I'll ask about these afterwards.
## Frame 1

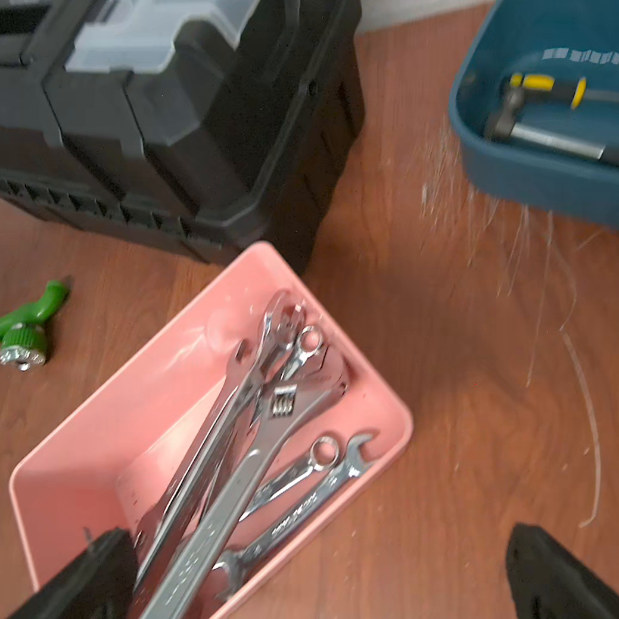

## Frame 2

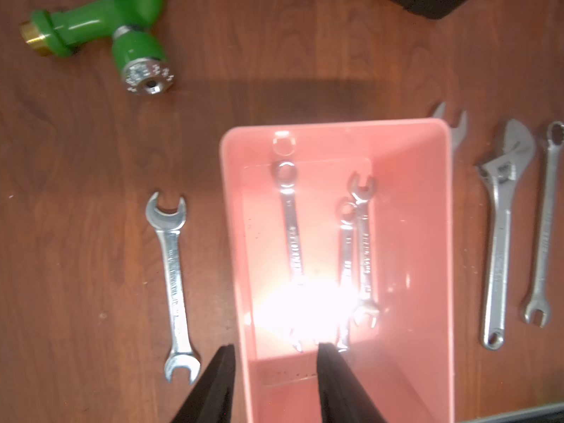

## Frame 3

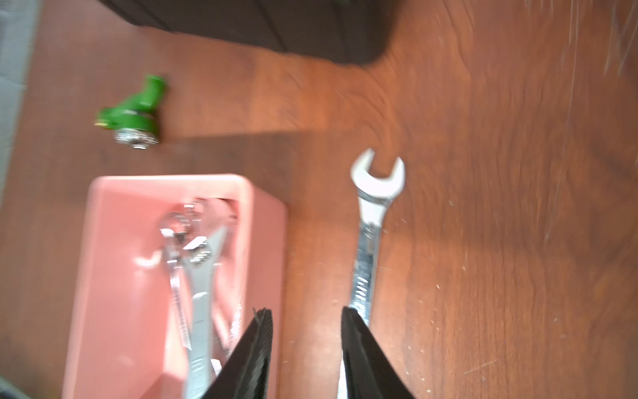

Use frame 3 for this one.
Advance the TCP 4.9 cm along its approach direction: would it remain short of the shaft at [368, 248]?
yes
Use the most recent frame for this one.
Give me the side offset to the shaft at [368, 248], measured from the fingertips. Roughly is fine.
right: 5 cm
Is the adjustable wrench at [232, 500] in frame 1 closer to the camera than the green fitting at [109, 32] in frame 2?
no
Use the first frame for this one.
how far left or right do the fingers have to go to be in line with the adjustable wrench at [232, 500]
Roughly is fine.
left: 6 cm
